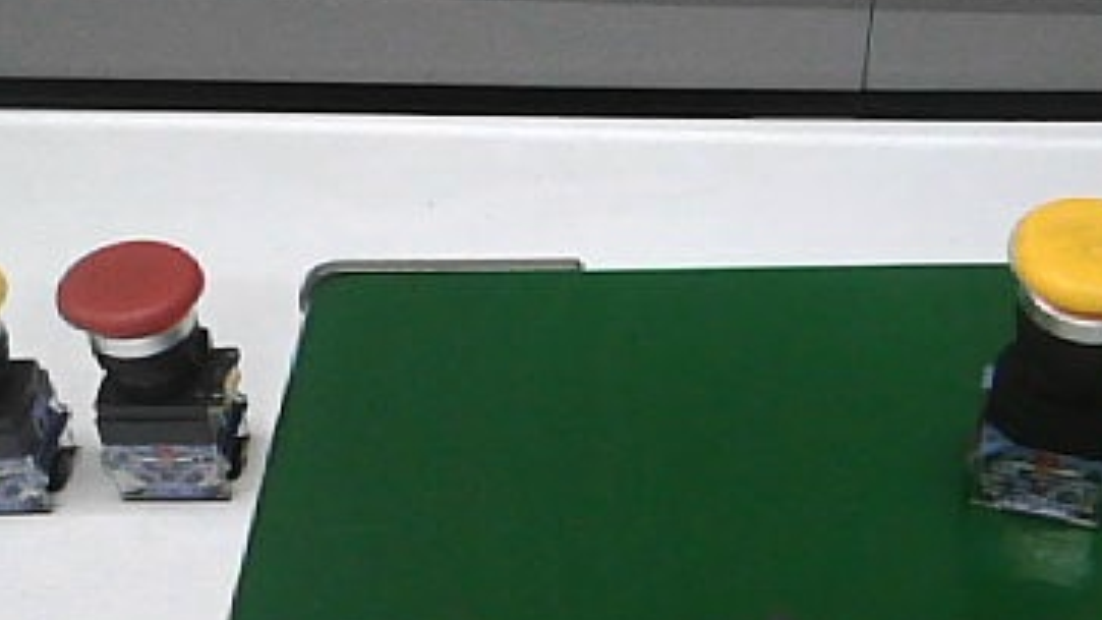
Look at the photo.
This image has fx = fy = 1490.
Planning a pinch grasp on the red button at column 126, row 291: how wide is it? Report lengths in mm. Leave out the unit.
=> 37
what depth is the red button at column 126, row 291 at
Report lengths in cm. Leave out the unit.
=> 41.5
